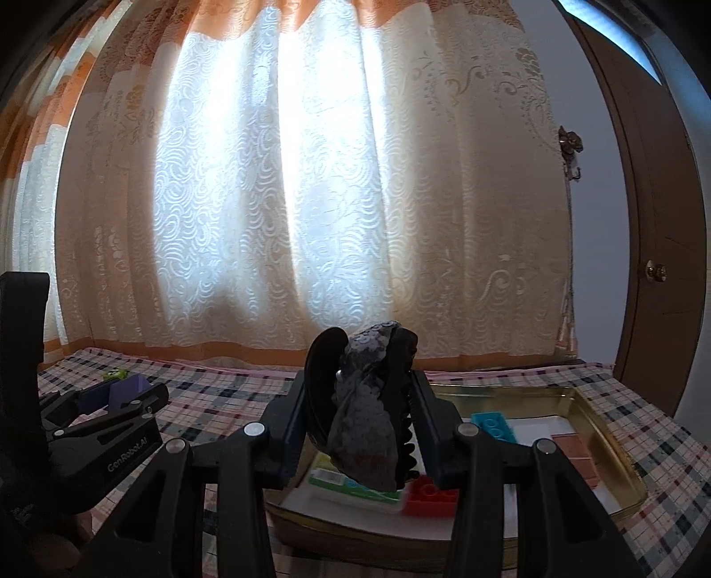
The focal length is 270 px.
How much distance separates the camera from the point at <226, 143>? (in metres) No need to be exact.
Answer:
0.36 metres.
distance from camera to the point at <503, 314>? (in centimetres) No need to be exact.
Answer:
40 centimetres.
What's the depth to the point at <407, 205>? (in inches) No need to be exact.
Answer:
15 inches.
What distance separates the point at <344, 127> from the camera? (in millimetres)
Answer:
341 millimetres.
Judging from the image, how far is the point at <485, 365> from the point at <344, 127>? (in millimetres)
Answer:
448 millimetres.
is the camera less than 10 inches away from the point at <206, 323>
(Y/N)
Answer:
N.
